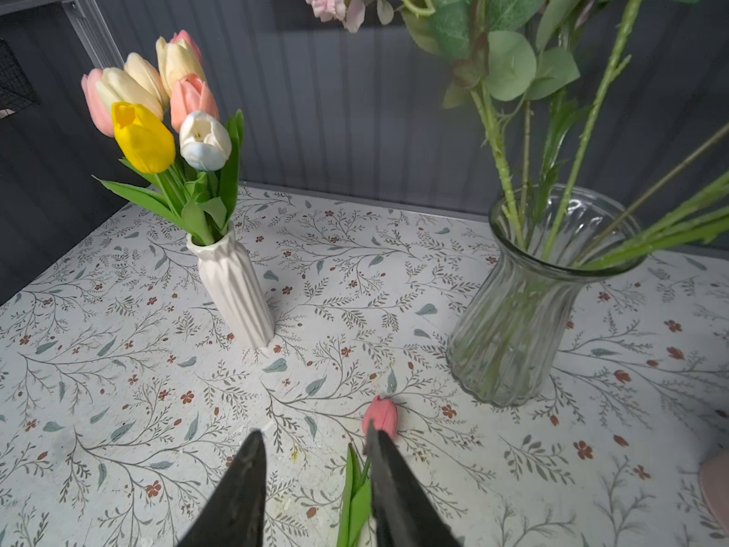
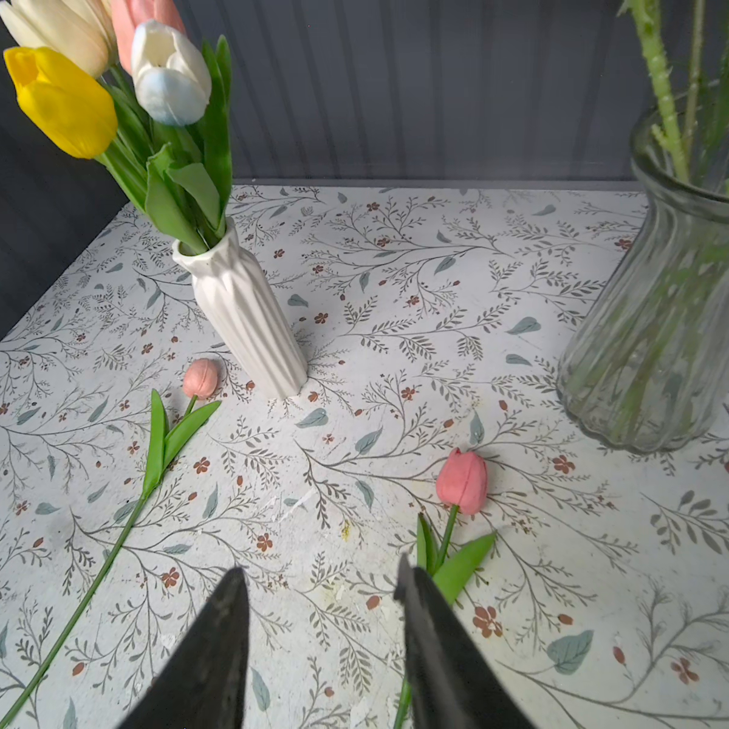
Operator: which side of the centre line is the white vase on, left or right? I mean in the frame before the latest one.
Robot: Left.
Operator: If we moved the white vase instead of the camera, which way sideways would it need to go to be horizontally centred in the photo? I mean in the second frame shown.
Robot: Right.
